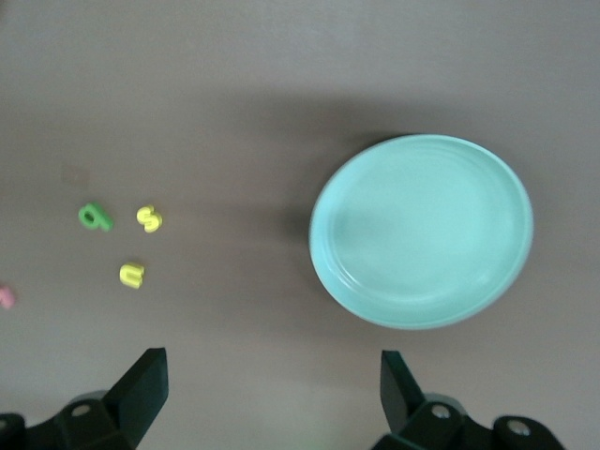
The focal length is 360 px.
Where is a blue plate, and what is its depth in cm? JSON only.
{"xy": [422, 224], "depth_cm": 35.1}
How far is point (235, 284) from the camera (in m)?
0.407
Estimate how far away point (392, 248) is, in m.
0.365
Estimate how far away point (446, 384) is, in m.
0.436
